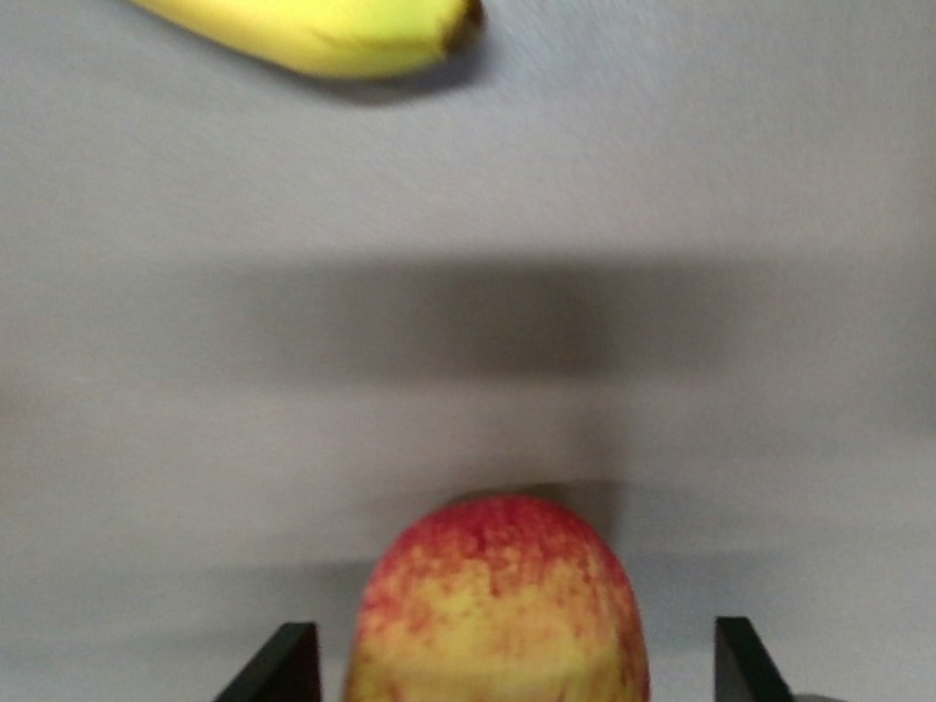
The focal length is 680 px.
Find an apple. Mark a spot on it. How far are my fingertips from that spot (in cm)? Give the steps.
Where the fingertips would meet: pixel (521, 635), depth ~ 16.4 cm
Apple: pixel (497, 664), depth ~ 11.8 cm
Forward = object depth - fingertip depth = 11.8 - 16.4 = -4.6 cm
Right of the fingertips ~ -0.1 cm
Down from the fingertips ~ -1.2 cm
Total distance = sqrt(forward**2 + right**2 + down**2) = sqrt((-4.6)**2 + (-0.1)**2 + (-1.2)**2) = 4.8 cm
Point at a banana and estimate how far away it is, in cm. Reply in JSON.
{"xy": [319, 13], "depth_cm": 10.8}
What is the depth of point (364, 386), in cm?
16.1
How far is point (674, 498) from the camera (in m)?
0.177
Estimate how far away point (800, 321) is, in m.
0.162
